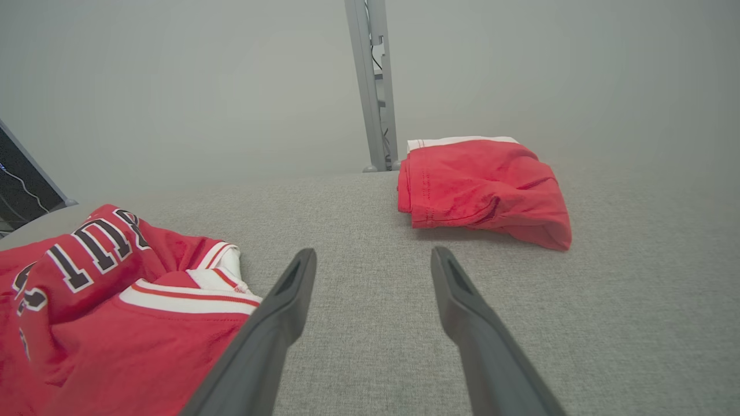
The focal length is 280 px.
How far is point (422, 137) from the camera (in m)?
0.651
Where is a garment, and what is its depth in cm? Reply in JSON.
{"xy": [476, 182], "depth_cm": 25.1}
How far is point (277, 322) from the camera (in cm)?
7.4
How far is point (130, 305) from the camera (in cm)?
17.6
